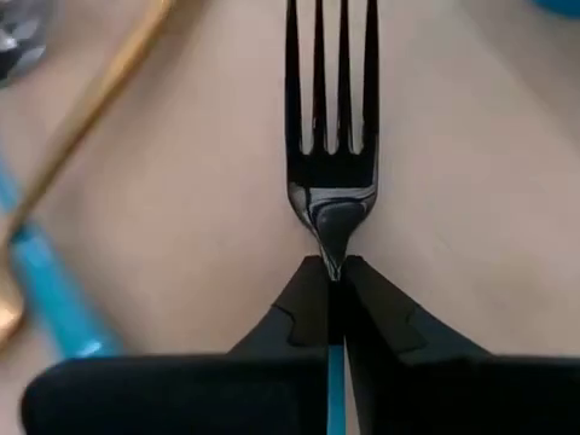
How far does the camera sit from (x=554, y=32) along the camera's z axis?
0.113 m

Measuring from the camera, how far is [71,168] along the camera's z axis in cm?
12.4

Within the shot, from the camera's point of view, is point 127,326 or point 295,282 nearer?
point 295,282

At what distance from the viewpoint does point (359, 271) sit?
9.3cm

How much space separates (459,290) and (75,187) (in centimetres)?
11.9

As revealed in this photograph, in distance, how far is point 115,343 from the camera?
115mm

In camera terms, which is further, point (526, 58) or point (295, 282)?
point (526, 58)

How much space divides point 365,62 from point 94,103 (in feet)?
0.273

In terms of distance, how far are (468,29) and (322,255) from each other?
0.261 ft

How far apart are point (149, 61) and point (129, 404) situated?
4.48 inches

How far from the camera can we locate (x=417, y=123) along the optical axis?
0.115 metres

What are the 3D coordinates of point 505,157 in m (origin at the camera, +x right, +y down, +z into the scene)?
(0.062, -0.017, 0.112)

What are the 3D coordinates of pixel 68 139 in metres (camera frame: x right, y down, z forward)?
(-0.068, -0.024, 0.122)

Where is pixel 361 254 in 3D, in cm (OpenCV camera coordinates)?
(2.1, 1.1, 11.4)

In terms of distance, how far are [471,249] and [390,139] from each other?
1.54 inches

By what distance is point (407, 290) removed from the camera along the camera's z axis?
0.112 metres

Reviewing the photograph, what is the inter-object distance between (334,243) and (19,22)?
12.2 centimetres

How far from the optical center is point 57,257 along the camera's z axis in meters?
0.121

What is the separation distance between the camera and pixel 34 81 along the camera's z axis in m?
0.127

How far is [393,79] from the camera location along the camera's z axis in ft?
0.381

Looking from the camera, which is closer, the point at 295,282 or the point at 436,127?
the point at 295,282
